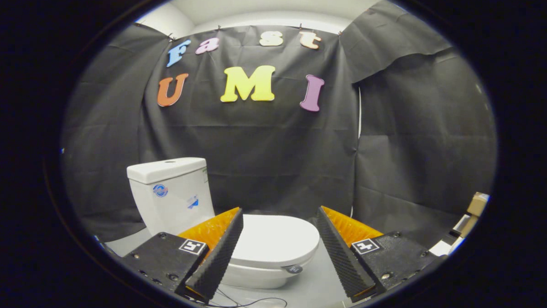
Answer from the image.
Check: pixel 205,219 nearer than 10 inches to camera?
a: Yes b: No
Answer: b: No
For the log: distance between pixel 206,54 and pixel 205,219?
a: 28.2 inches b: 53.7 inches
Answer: b: 53.7 inches
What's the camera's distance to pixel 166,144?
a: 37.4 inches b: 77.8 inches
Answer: a: 37.4 inches
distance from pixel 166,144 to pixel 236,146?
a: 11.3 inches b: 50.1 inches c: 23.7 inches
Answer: c: 23.7 inches
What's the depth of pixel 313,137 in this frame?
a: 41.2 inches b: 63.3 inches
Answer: a: 41.2 inches
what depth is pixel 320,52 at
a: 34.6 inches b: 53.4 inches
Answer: a: 34.6 inches
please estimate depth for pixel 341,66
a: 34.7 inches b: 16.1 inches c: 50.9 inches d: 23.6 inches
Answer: a: 34.7 inches
